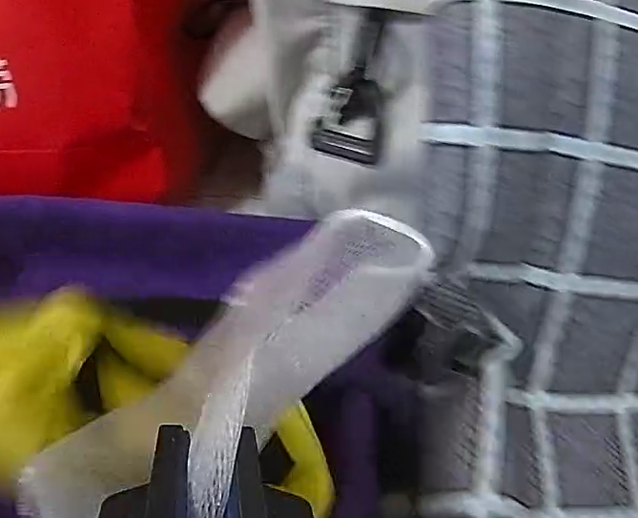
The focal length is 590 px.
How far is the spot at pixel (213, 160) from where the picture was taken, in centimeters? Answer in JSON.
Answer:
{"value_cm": 33.6}
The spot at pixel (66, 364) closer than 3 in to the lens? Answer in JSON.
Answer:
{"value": false}
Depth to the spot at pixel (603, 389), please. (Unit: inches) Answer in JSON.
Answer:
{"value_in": 7.7}
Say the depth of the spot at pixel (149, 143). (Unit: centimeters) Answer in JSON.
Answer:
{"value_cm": 26.9}
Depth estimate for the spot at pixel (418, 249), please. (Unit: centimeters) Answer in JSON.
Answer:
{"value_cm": 16.9}
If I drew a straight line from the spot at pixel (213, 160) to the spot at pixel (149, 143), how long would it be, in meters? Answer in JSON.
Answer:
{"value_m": 0.069}
